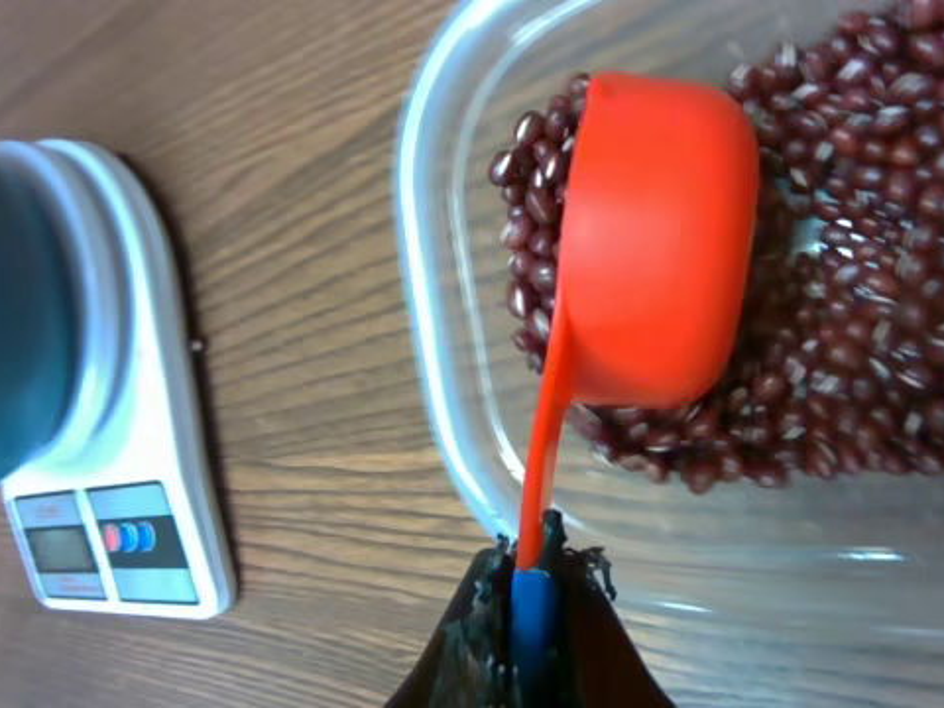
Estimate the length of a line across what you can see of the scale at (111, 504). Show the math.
True size ≈ 21.1 cm
Edges: (43, 142), (133, 615)
Apparent size = √((133 − 43)² + (615 − 142)²) = 481 px
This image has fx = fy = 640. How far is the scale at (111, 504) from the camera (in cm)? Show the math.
Distance from the camera = focal length × true size ÷ apparent size = 640 × 21.1 ÷ 481 = 28.1 cm
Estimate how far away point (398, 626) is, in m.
0.231
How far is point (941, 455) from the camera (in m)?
0.117
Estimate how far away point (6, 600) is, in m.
0.385
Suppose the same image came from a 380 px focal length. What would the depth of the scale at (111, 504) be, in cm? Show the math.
Distance from the camera = focal length × true size ÷ apparent size = 380 × 21.1 ÷ 481 = 16.7 cm
